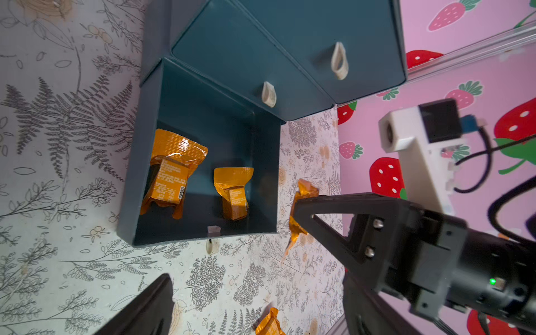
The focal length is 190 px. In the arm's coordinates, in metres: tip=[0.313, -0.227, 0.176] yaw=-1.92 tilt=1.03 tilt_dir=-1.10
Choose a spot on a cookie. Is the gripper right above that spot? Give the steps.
Cookie: at (171, 174)
Where the gripper would land: (147, 247)
Offset right in the image ~ 0.007 m
Offset up in the image ~ 0.072 m
Image right, in the arm's axes = (cos(yaw), sin(yaw)) = (cos(-1.92), sin(-1.92)) = (-0.342, -0.940)
Image up, in the arm's axes = (-sin(yaw), cos(yaw)) = (0.940, -0.342)
Move = offset right * image right + offset up * image up = 0.007 * (-0.342, -0.940) + 0.072 * (0.940, -0.342) = (0.065, -0.031) m
Target = tip + move = (0.313, -0.227) + (0.065, -0.031) = (0.378, -0.258) m
Distance to move = sqrt(0.065**2 + (-0.031)**2) = 0.072 m
Lined up (within 0.02 m)? 0.072 >= 0.02, so no
